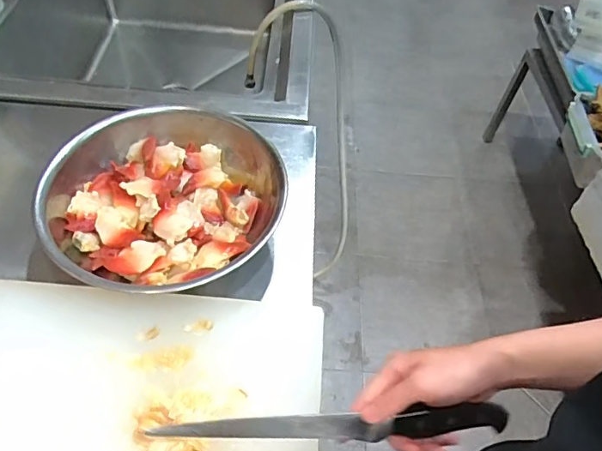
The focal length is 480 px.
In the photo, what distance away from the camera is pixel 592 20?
145.1 centimetres

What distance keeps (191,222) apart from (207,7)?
3.340 feet

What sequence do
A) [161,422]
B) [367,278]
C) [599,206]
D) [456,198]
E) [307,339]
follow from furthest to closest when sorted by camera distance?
[456,198]
[367,278]
[599,206]
[307,339]
[161,422]

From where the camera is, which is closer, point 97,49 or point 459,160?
point 97,49

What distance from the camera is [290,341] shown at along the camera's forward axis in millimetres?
522

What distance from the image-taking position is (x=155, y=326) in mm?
509

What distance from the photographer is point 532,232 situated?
171.4 centimetres

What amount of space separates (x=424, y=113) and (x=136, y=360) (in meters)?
1.84

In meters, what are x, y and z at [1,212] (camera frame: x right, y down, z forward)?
(-0.417, -0.019, 0.666)

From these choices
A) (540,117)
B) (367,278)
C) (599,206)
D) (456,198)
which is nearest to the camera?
(599,206)

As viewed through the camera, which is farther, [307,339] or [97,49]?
[97,49]

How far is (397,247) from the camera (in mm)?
1653

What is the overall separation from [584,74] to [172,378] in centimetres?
148.9

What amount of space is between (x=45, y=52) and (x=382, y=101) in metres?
1.31

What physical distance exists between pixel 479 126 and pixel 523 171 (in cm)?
29.0

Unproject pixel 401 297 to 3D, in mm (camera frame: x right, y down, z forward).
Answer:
(324, 234, 1538)

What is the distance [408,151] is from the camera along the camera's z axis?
195.6 cm

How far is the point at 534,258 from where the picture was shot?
1636 millimetres

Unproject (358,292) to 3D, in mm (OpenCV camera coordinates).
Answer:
(186, 218, 1547)

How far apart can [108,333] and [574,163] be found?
127.6cm

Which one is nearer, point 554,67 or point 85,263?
point 85,263

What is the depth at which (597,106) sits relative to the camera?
130.5cm

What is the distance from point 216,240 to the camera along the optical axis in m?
0.58
